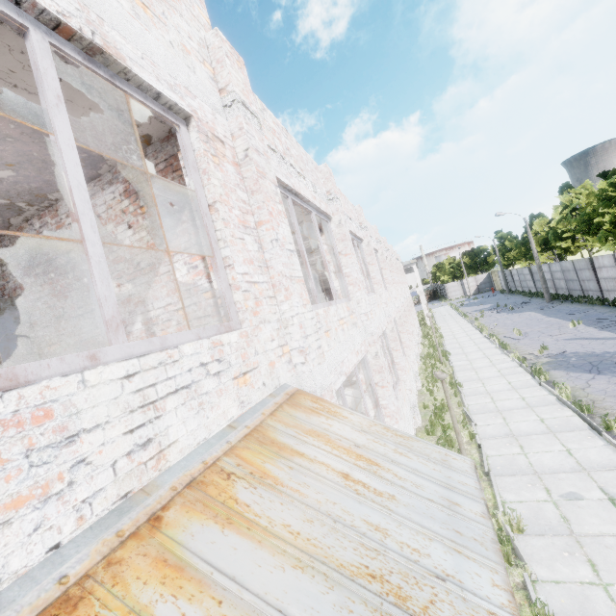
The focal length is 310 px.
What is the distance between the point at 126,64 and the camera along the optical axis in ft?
7.89

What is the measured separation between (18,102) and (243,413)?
344 cm

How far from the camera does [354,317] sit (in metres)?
7.28

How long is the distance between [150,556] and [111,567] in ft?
0.48

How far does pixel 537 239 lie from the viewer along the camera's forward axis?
36000 mm

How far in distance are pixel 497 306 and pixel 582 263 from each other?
12322 mm

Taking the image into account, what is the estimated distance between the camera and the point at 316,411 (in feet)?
9.67

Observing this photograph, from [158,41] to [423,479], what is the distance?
4451mm

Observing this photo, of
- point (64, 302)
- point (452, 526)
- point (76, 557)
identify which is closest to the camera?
point (76, 557)

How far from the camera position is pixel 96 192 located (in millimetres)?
4195

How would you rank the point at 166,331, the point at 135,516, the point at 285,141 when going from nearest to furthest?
the point at 135,516
the point at 166,331
the point at 285,141

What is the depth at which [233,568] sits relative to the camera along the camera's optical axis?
138 cm

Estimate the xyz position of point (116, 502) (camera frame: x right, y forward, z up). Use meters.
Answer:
(-0.95, 1.53, -0.97)

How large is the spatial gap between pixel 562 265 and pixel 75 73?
38.1 meters

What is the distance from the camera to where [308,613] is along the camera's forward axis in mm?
1276

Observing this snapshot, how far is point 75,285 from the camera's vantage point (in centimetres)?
448

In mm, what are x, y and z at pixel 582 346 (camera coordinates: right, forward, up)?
(14233, 15953, -1969)

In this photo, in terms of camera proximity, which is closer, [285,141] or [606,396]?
[285,141]

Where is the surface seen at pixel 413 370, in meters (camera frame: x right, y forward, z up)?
(5.56, 16.23, -3.27)

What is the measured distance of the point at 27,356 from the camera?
4.85m

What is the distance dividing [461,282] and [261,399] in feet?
231

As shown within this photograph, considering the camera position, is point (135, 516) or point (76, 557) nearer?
point (76, 557)

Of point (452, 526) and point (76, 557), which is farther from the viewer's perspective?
point (452, 526)
